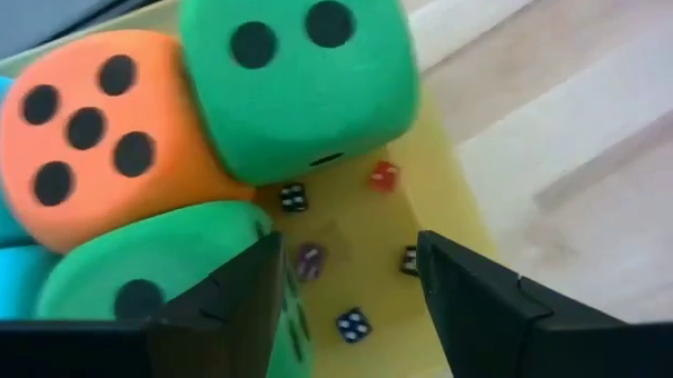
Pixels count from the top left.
Give me the in-plane correction for aiming the gripper at the tiny purple die located at (312,251).
A. 1 in left; 2 in down
B. 1 in left; 2 in up
A

What's the approach-axis offset to the tiny purple die located at (312,251) from the fingertips?
A. 5 in
B. 3 in
C. 2 in
D. 8 in
B

How much further along its pointing direction must the tool tip go to reach the level of the yellow tray located at (360,221)?
A. 12 in
B. 3 in
C. 6 in
B

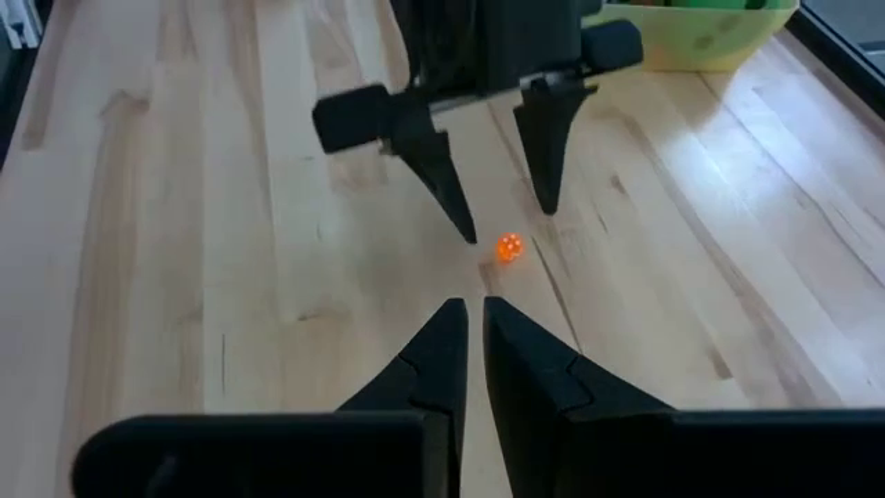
Give me the in-plane correction for aiming the gripper at the yellow tray located at (699,39).
A. 8 in right; 3 in down
B. 8 in left; 3 in down
C. 8 in right; 3 in up
D. 8 in left; 3 in up
C

What's the approach-axis offset to the yellow tray located at (699,39) from the fingertips?
A. 7 in
B. 13 in
B

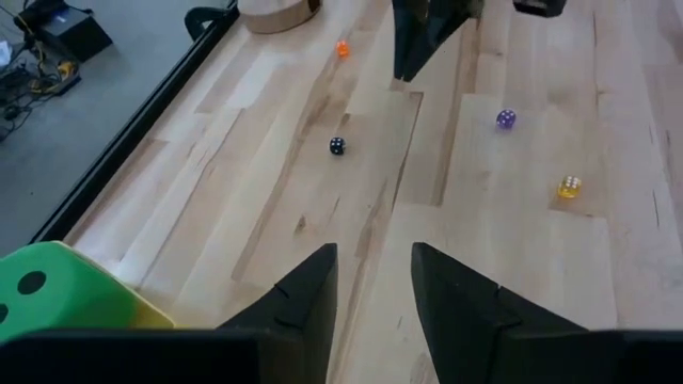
Give me the in-plane correction for aiming the gripper at the bright green die located at (60,293).
A. 8 in left; 4 in down
B. 8 in left; 4 in up
C. 8 in right; 4 in up
D. 8 in right; 4 in down
A

What's the approach-axis offset to the bright green die located at (60,293) from the fingertips?
A. 2 in
B. 4 in
C. 8 in
B

